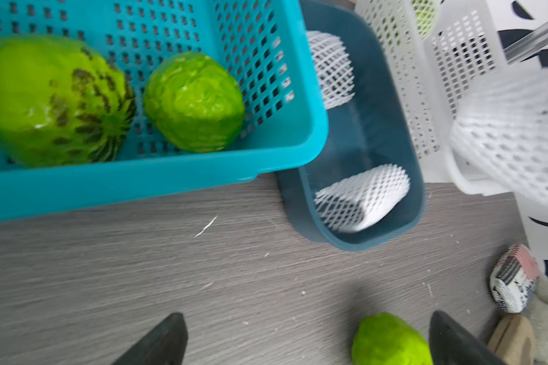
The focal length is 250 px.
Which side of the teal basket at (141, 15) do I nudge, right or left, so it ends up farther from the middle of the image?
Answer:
right
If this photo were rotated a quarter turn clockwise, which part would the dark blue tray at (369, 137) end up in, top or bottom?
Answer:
bottom
